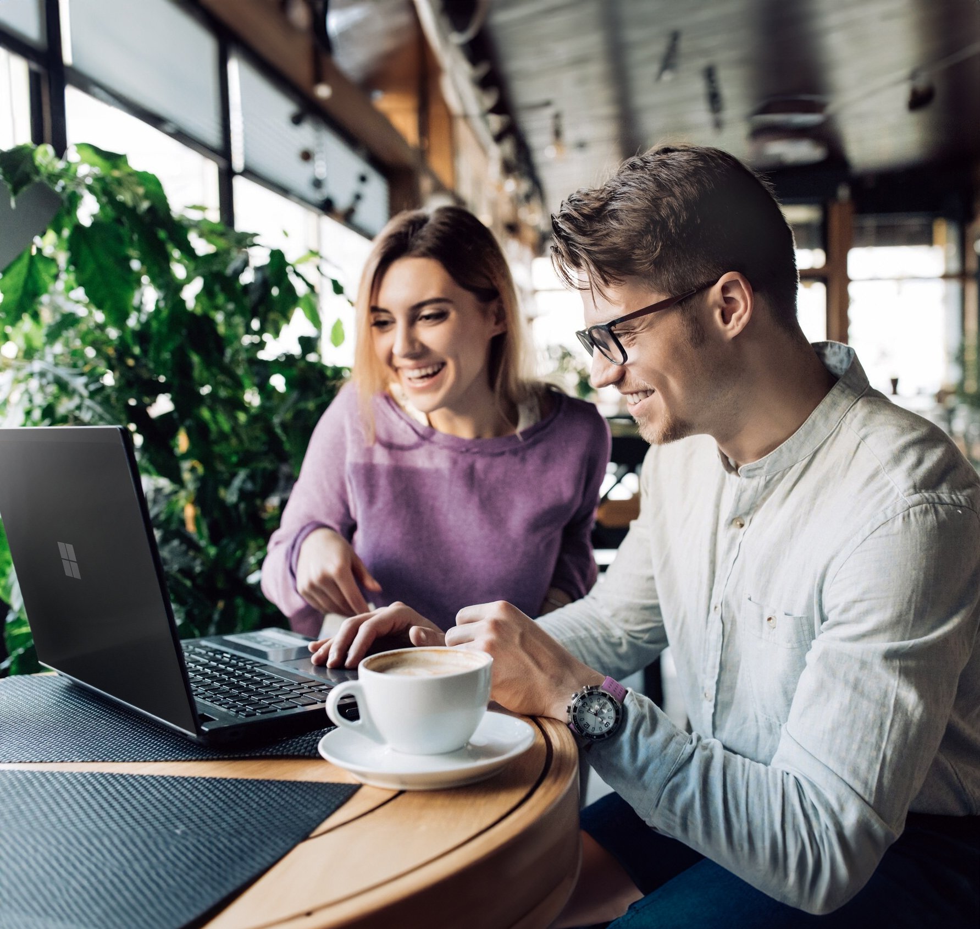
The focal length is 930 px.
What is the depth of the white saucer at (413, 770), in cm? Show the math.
Opposite edges: (323, 758), (535, 734)
Physical span ≈ 17.5 cm
Apparent span = √((535 − 323)² + (758 − 734)²) = 213 px
Depth = focal length × physical span / apparent span = 930 × 17.5 / 213 = 76.4 cm
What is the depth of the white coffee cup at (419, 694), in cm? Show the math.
Opposite edges: (326, 700), (488, 700)
Physical span ≈ 13.1 cm
Apparent span = 488 − 326 = 162 px
Depth = focal length × physical span / apparent span = 930 × 13.1 / 162 = 75.2 cm
